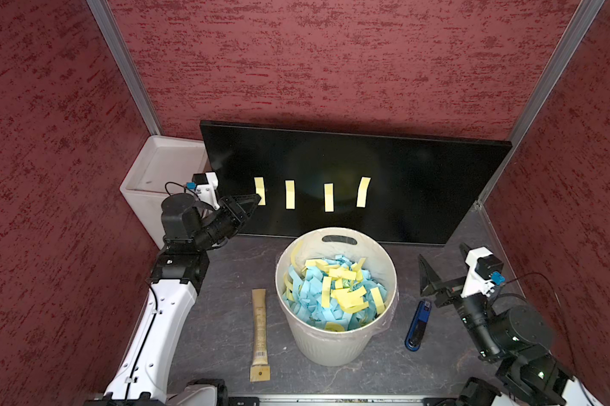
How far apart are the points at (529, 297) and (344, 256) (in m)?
0.664
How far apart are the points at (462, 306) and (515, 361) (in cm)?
10.9
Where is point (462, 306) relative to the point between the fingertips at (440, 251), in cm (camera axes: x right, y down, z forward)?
1.0, 9.2, -7.7
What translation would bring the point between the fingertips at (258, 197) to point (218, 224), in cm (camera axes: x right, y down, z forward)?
-6.0, 6.1, -9.7
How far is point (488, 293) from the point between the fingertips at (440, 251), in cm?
13.1
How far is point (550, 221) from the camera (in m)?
0.905
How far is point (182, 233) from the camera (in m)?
0.536
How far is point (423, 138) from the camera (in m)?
0.612
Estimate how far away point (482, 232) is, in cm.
114.3
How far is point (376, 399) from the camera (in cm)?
78.8
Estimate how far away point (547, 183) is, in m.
0.918
